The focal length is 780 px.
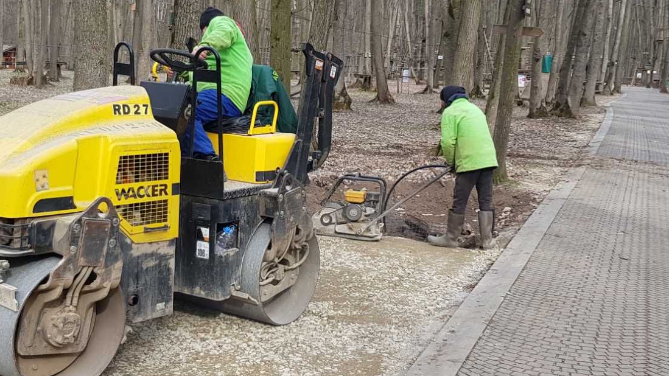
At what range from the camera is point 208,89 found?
517cm

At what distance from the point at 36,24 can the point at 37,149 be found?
90.8ft

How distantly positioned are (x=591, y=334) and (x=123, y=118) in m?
3.69

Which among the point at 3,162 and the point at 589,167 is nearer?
the point at 3,162

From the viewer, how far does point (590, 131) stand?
23127 millimetres

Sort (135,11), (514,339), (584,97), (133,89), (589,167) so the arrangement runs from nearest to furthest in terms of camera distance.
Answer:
(133,89) → (514,339) → (589,167) → (135,11) → (584,97)

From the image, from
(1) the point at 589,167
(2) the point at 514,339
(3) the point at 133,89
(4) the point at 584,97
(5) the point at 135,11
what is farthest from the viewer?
(4) the point at 584,97

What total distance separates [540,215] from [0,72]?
132ft

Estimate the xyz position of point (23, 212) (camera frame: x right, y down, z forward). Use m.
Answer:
(-1.53, 0.12, 3.71)

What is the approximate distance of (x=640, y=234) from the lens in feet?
31.1

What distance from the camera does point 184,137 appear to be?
16.0 feet

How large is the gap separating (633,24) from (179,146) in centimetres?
7616

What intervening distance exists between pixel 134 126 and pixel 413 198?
7148 mm

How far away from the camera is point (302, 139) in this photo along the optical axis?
19.2 feet

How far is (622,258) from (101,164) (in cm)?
593

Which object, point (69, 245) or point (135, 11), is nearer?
point (69, 245)

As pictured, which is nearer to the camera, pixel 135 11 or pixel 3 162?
pixel 3 162

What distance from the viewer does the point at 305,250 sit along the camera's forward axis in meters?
5.80

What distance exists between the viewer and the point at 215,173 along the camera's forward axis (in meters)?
4.87

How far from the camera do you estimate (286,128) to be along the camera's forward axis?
5898mm

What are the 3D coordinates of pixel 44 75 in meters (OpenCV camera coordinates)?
(-11.72, -4.56, 30.47)

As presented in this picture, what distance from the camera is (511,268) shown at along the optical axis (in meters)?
7.60

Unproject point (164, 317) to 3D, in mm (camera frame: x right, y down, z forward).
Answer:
(-1204, 918, 5444)
